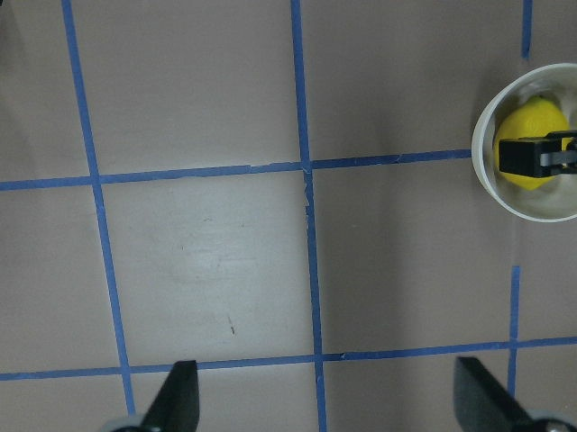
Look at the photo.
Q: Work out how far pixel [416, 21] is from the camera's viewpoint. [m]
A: 0.440
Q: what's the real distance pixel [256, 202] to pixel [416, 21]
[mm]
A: 260
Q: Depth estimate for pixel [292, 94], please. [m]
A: 0.454
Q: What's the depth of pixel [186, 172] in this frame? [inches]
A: 18.5
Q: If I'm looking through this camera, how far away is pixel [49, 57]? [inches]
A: 17.5
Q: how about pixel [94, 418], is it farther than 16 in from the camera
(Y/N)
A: Y
